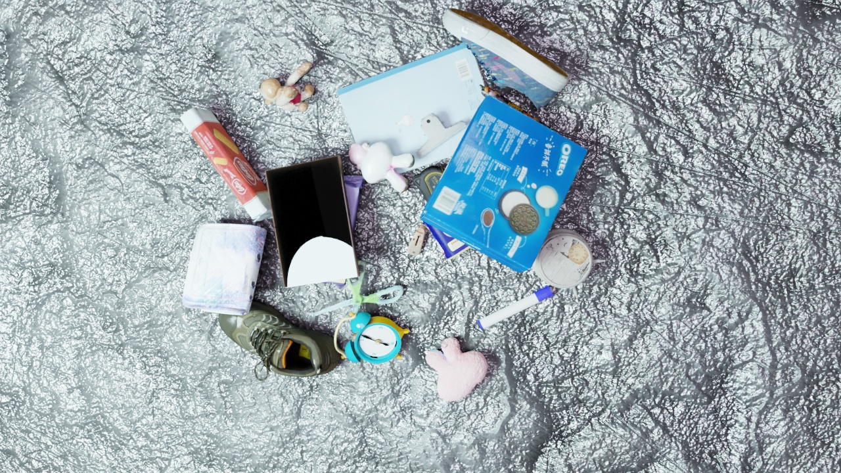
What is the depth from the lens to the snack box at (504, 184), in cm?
100.0
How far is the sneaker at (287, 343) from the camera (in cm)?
107.2
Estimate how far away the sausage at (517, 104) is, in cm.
104.1
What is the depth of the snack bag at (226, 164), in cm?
107.6
